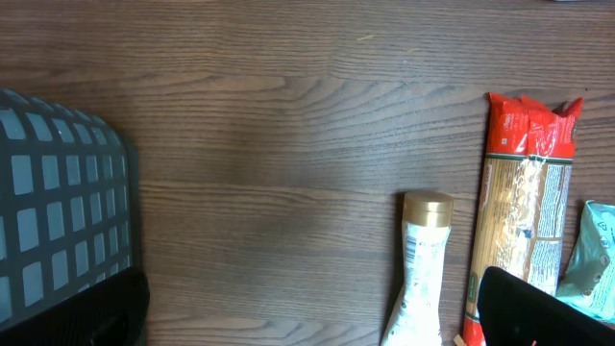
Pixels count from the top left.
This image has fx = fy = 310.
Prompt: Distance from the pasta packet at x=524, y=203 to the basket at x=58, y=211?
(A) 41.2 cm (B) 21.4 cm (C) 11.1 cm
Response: A

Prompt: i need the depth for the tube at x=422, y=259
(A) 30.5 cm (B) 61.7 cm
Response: A

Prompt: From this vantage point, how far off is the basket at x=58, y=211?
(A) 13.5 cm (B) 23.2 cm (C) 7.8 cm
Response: B

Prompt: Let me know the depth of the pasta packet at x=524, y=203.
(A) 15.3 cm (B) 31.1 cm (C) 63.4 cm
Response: B

